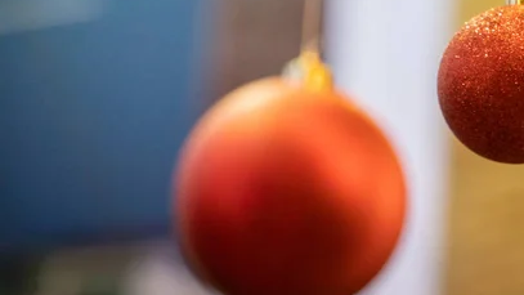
- the gold ornament cap at (309, 72) physical width (cm): 1.6
- the gold ornament cap at (309, 72) distance from viewpoint (cm): 45.2
